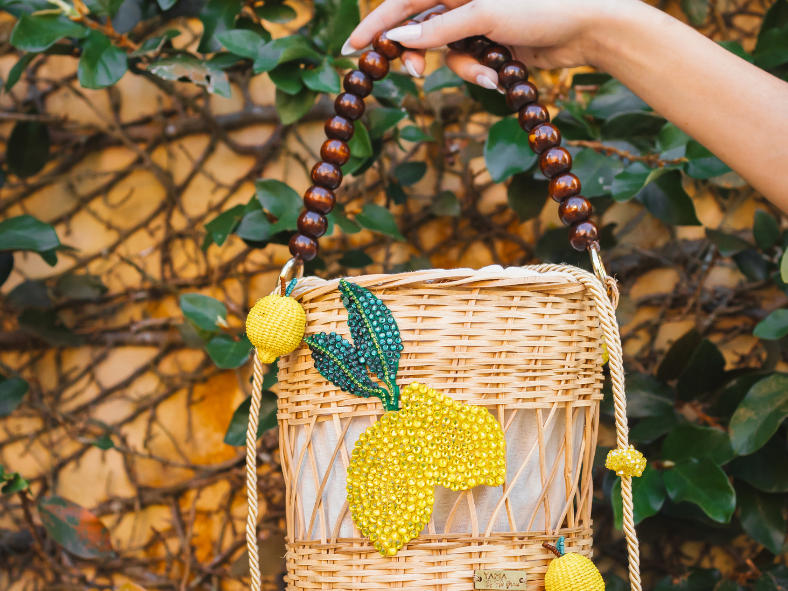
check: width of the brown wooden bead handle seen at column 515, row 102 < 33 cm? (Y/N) Y
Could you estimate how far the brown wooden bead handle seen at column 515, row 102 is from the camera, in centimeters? ~61.6 cm
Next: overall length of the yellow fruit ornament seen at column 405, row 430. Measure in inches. ~5.2 in
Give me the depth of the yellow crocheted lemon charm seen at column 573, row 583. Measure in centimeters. ~53.9 cm
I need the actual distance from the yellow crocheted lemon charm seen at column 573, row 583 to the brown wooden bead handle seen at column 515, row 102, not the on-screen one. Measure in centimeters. ~27.6 cm
